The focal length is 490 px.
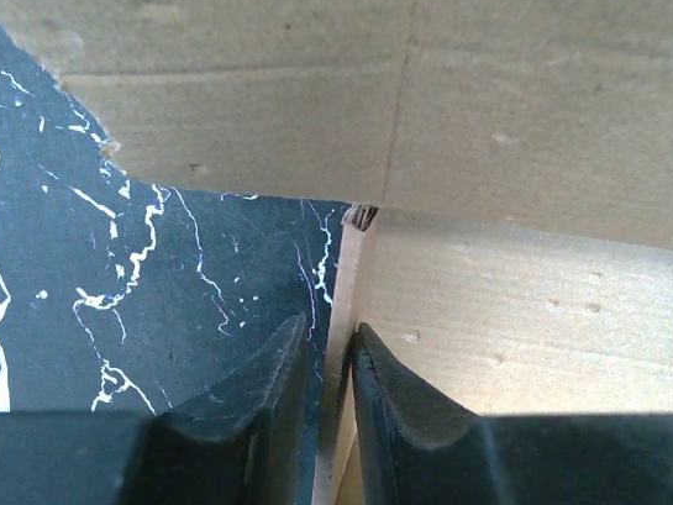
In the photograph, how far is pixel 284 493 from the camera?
9.2 centimetres

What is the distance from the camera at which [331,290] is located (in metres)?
0.17

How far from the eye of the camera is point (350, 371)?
0.471 feet

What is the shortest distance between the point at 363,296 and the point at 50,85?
0.423 ft

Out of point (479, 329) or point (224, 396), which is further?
point (479, 329)

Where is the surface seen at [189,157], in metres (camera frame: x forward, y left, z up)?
(0.092, 0.028, 0.018)

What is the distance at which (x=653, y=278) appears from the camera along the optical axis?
0.15 metres

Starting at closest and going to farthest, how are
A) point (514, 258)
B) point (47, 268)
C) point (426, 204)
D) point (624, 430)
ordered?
point (624, 430)
point (426, 204)
point (514, 258)
point (47, 268)

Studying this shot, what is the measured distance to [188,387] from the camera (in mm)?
181

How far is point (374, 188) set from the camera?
0.10m

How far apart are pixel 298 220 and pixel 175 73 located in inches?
3.83

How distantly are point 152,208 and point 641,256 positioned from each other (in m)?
0.16

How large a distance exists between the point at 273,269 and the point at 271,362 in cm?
7.1

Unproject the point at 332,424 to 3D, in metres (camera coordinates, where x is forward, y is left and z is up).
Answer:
(0.136, 0.001, -0.049)

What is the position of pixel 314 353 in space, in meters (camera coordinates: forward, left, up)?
(0.178, 0.008, -0.037)

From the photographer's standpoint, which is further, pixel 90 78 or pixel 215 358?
pixel 215 358

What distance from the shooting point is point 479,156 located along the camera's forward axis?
0.08 m

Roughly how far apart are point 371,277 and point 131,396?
0.343 ft

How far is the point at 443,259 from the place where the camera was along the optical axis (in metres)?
0.16

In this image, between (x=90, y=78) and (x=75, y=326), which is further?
(x=75, y=326)

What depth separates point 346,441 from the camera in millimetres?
159

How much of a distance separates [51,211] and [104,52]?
0.12m

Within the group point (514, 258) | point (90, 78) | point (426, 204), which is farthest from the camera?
point (514, 258)
